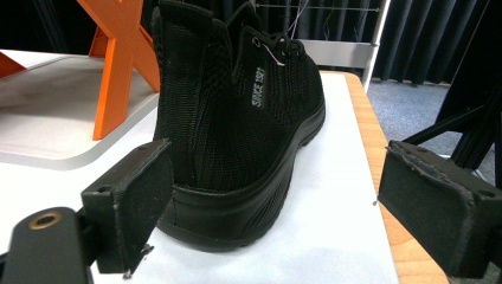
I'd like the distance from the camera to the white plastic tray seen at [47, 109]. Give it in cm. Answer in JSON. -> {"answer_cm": 27.8}
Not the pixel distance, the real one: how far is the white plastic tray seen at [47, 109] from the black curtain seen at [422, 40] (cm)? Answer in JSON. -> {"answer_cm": 230.4}
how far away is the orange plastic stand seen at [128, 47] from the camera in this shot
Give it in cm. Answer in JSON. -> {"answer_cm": 24.3}
